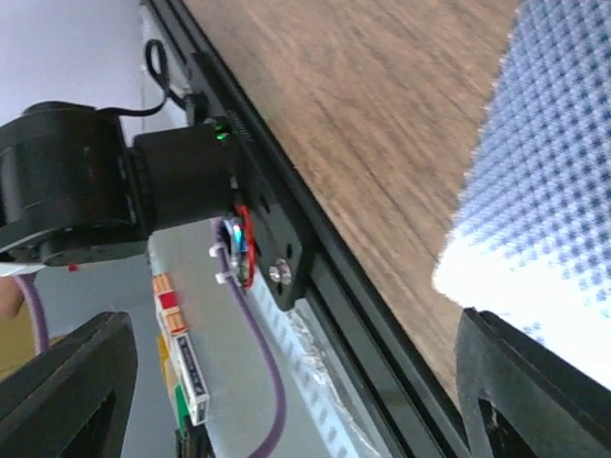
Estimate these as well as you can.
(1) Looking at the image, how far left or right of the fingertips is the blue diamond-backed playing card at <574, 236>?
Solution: 65 millimetres right.
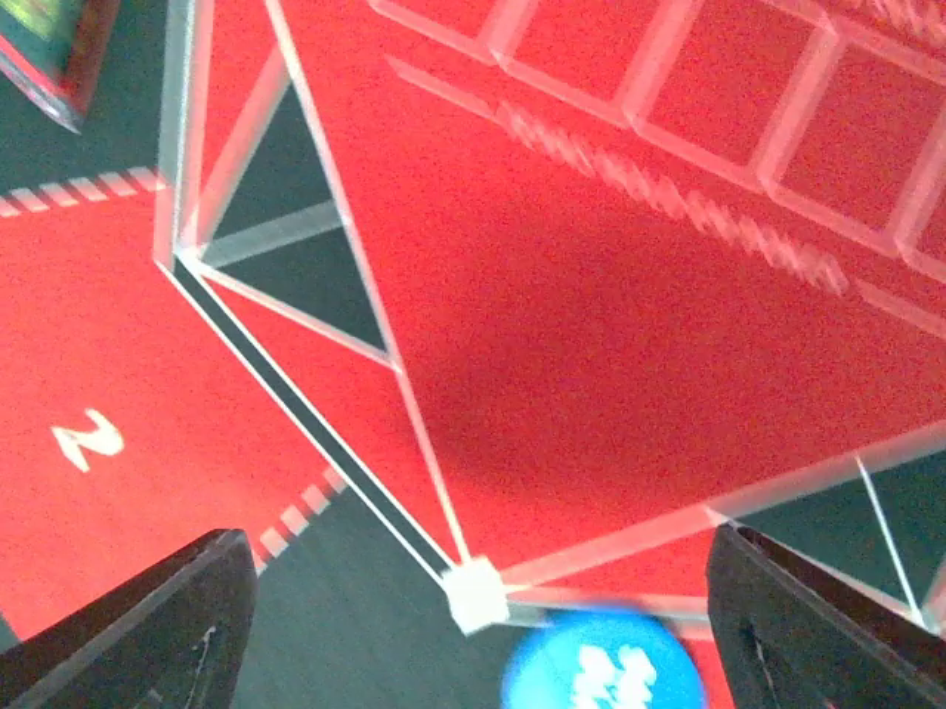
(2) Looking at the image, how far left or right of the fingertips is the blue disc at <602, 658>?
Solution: 30 millimetres right.
